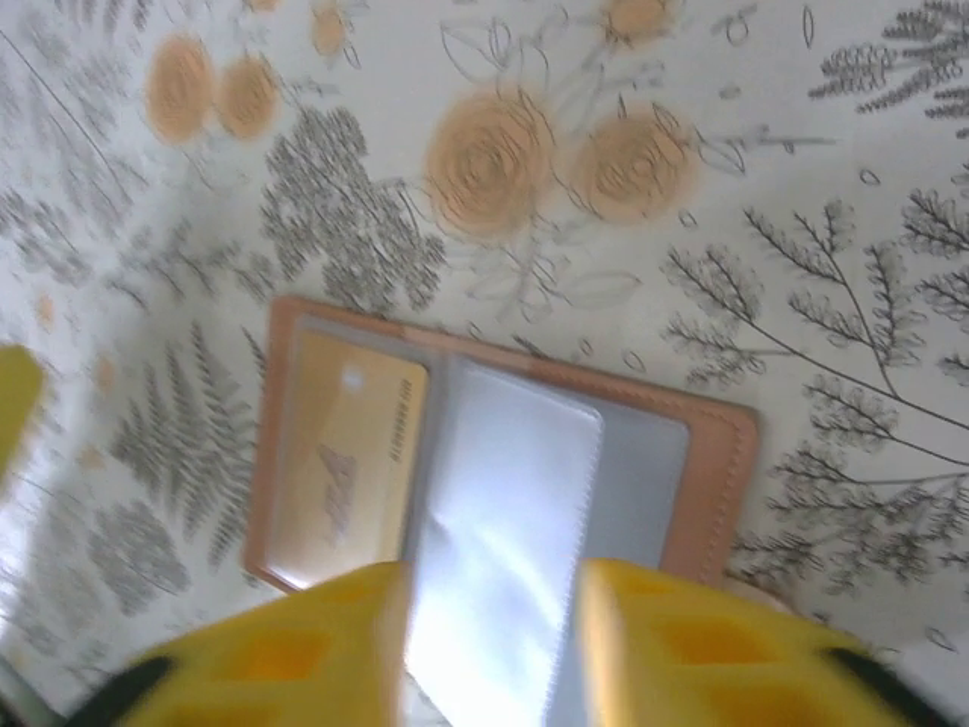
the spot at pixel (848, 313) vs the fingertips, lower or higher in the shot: higher
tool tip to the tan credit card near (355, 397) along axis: 10.4 centimetres
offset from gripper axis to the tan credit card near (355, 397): 4.5 centimetres left / 2.2 centimetres down
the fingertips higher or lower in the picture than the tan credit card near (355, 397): lower
